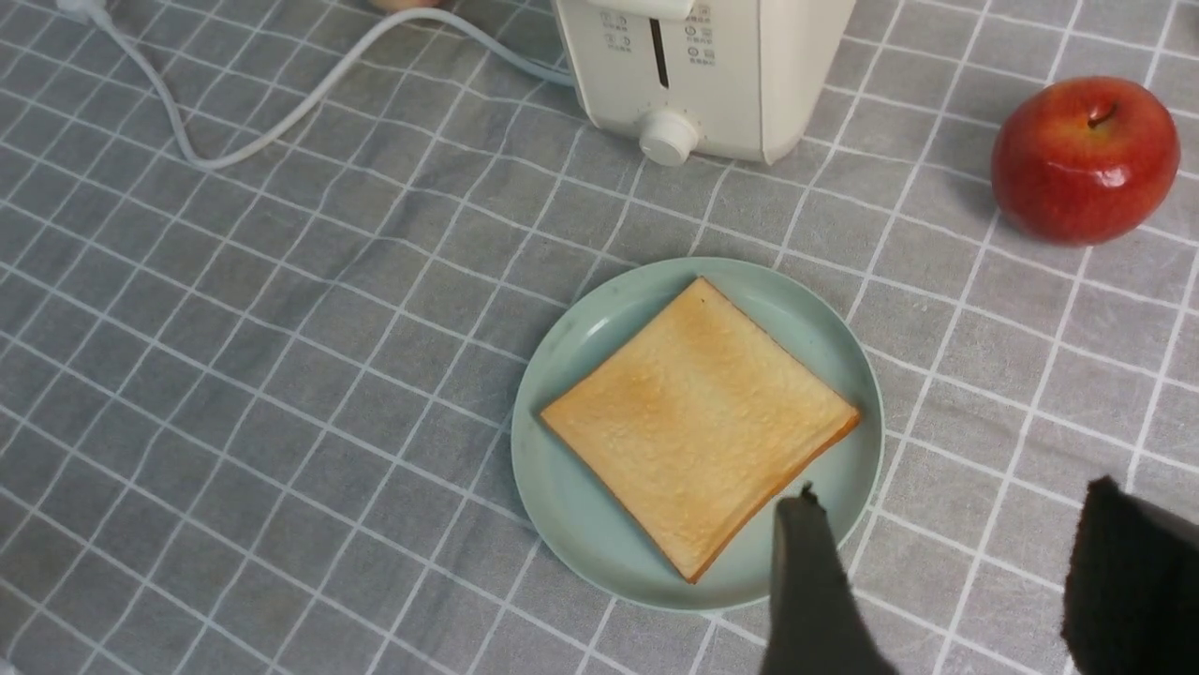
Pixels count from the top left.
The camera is 41.8 cm above the table.
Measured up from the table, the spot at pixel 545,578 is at 0.0 cm.
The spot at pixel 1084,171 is 6.3 cm above the table.
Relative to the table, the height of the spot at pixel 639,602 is 2.1 cm.
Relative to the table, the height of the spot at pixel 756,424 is 2.2 cm.
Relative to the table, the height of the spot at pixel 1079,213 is 4.7 cm.
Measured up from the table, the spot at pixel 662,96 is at 6.7 cm.
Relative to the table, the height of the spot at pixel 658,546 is 1.9 cm.
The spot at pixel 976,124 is 0.0 cm above the table.
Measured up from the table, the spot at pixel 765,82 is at 8.8 cm.
